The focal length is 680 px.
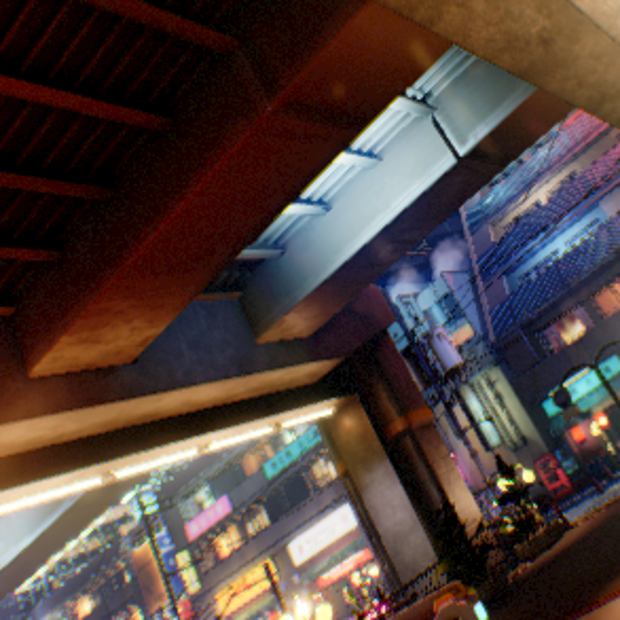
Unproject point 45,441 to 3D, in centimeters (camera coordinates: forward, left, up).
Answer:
(1466, 477, -226)

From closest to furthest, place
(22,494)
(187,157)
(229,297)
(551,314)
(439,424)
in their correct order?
(187,157) → (22,494) → (229,297) → (551,314) → (439,424)

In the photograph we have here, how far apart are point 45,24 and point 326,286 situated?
29.8ft

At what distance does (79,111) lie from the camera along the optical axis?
9.99 meters

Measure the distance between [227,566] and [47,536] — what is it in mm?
23047

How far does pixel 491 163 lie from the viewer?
14409 mm

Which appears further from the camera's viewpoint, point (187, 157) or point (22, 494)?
point (22, 494)

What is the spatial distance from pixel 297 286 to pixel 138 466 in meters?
5.09

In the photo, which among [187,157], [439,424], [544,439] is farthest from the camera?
[439,424]

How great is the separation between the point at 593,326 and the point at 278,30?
23388 millimetres

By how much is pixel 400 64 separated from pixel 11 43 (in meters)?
5.11

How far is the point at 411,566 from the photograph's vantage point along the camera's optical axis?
20.4 meters

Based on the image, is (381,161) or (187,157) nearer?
(187,157)

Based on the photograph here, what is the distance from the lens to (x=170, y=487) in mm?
49742

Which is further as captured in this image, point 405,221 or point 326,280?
point 326,280

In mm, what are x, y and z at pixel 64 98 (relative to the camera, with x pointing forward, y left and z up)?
(9682, 3282, 2971)

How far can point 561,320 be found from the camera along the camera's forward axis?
3103 centimetres

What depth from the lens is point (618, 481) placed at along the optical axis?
26.8m

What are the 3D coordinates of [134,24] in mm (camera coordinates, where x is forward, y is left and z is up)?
(9359, 2375, 3969)

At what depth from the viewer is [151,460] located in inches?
664

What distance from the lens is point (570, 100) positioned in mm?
11251

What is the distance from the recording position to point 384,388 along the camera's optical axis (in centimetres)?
2108

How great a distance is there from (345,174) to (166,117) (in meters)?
5.66
